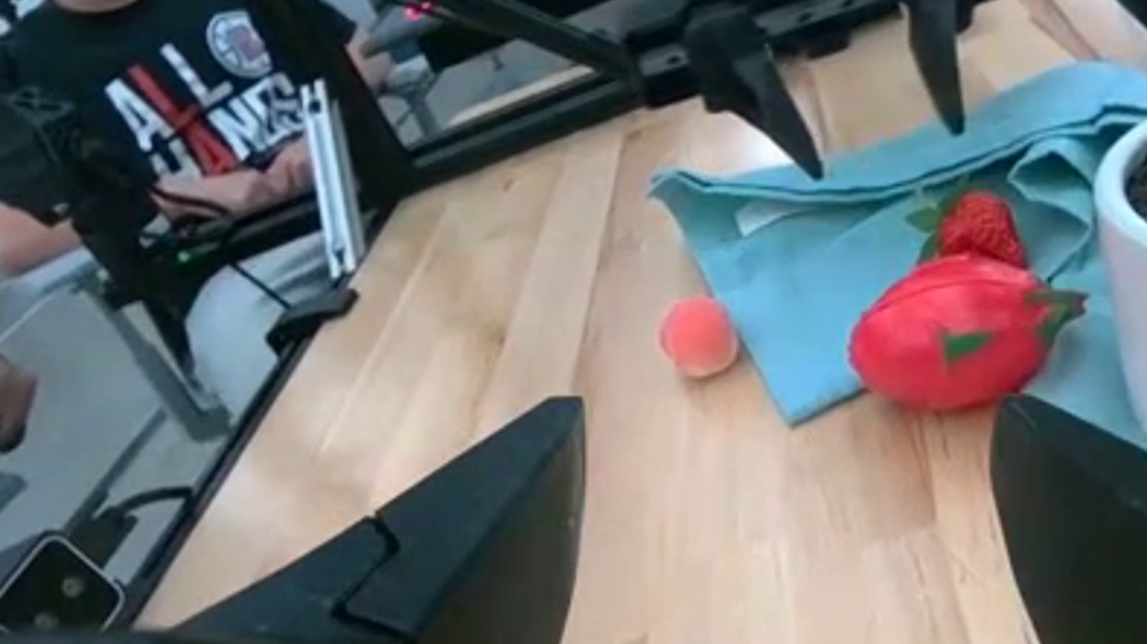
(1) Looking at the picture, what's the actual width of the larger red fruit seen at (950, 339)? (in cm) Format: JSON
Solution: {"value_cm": 5.4}
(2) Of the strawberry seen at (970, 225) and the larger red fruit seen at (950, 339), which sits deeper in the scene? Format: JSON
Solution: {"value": "strawberry"}
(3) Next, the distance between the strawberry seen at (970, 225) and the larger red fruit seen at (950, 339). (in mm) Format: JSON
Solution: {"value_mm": 85}
